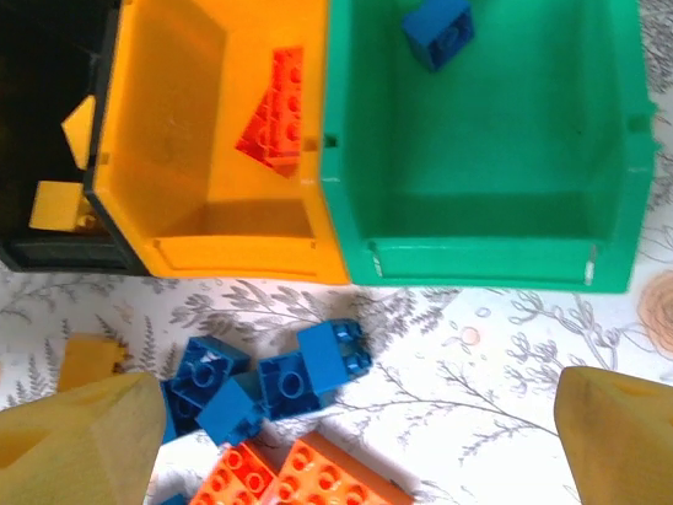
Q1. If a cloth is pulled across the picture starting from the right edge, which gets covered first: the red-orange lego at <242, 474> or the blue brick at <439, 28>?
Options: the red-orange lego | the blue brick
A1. the blue brick

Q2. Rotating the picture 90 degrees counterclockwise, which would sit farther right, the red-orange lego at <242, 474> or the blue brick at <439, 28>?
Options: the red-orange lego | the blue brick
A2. the red-orange lego

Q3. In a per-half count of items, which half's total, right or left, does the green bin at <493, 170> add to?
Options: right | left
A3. right

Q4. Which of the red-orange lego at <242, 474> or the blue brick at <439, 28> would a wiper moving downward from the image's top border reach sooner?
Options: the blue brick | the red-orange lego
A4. the blue brick

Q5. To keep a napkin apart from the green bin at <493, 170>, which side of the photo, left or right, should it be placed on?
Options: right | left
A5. left

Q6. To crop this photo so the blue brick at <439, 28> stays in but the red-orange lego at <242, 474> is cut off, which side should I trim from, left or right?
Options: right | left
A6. left

